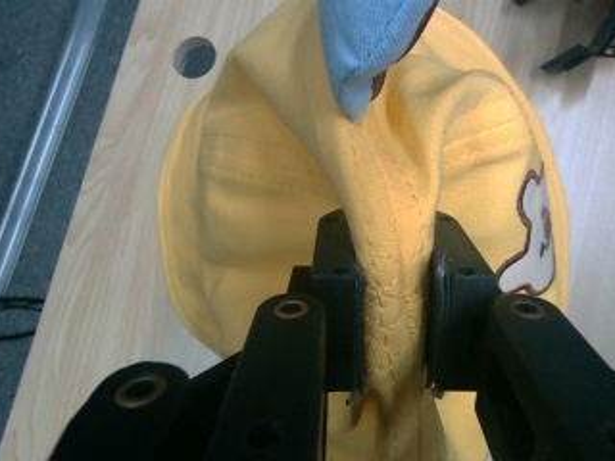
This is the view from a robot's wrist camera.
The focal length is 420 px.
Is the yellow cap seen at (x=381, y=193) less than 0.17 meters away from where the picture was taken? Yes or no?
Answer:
Yes
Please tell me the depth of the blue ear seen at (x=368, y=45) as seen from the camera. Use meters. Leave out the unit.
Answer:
0.083
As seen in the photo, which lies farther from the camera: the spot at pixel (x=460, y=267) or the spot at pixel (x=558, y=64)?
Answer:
spot at pixel (x=558, y=64)
